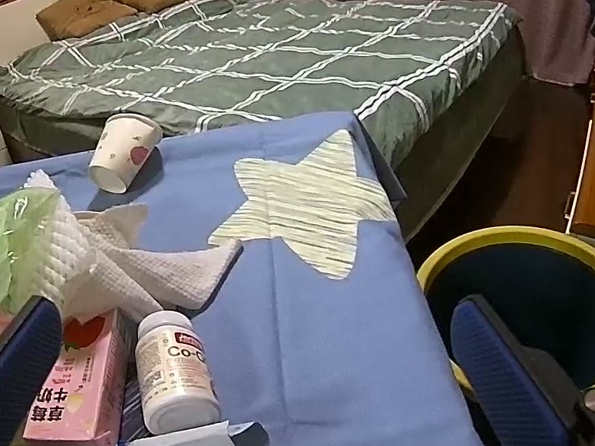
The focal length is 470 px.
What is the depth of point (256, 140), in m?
0.609
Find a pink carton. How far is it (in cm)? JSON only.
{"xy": [77, 385], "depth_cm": 26.9}
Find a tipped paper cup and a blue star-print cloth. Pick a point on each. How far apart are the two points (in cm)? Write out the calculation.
Tipped paper cup: pixel (123, 143), depth ≈ 55.9 cm
Blue star-print cloth: pixel (322, 297), depth ≈ 36.8 cm
Offset in the image plane ≈ 25.3 cm
Depth offset = 55.9 - 36.8 = 19.1 cm
Straight-line distance = √(offset in the image plane² + depth offset²) = √(25.3² + 19.1²) = 31.7 cm
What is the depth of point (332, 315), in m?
0.348
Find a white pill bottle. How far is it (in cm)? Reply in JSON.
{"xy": [176, 374], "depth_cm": 26.4}
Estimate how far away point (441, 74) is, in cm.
127.6
